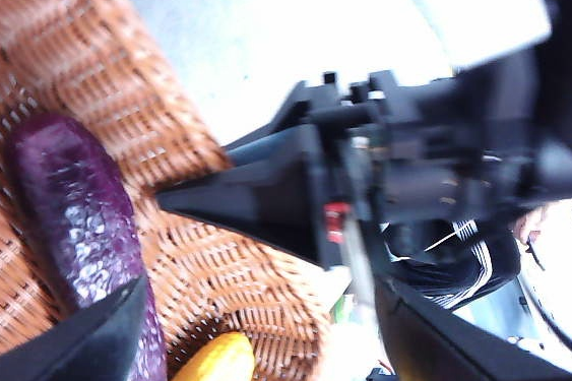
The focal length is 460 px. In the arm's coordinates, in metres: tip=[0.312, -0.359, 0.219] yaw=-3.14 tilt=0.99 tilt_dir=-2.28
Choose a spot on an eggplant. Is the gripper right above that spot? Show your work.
Eggplant: pixel (80, 237)
Spot straight below the gripper: (260, 290)
Error right in the image ≈ -0.013 m
Error up in the image ≈ 0.032 m
Image right, in the arm's axes = (cos(yaw), sin(yaw)) = (cos(-3.14), sin(-3.14)) = (-1.000, -0.002)
Image up, in the arm's axes = (-sin(yaw), cos(yaw)) = (0.002, -1.000)
Move = error right * image right + error up * image up = -0.013 * (-1.000, -0.002) + 0.032 * (0.002, -1.000) = (0.013, -0.032) m
Goal = tip + move = (0.312, -0.359) + (0.013, -0.032) = (0.325, -0.391) m
Length of the move = sqrt(0.013^2 + (-0.032)^2) = 0.035 m
Lined up (within 0.02 m)? 0.035 >= 0.02, so no
